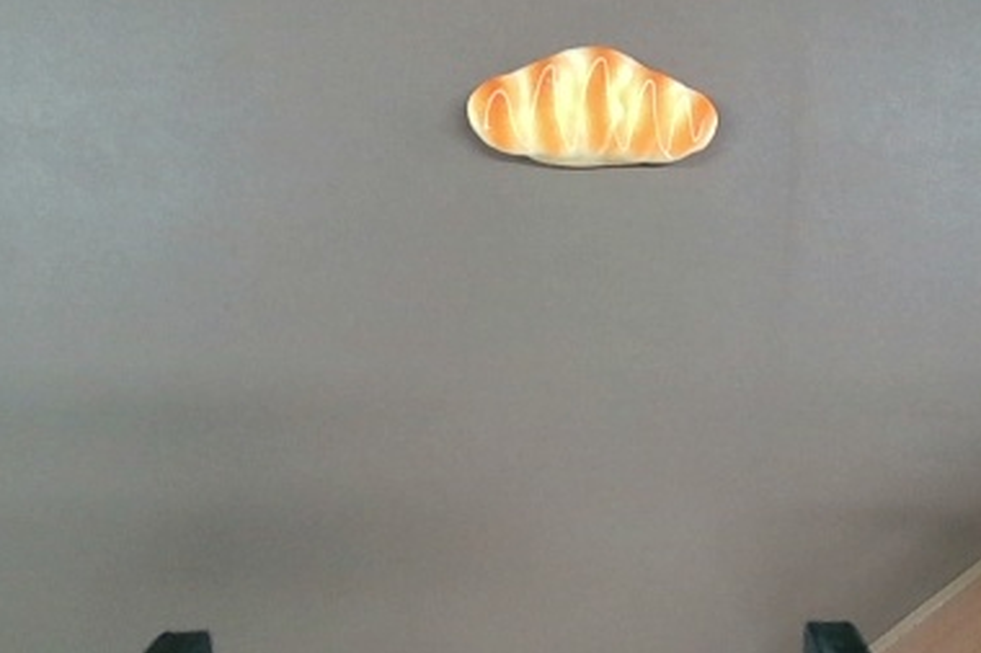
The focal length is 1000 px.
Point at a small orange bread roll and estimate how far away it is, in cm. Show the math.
Pixel: (584, 107)
Edge pixels: (468, 107), (713, 107)
Span in the image = 713 − 468 = 245 px
Physical span ≈ 13.0 cm
Distance from the camera = focal length × physical span / span in the image = 1000 × 13.0 / 245 = 53.1 cm
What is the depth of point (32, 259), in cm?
55.7
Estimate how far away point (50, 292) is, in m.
0.56
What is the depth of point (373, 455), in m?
0.56
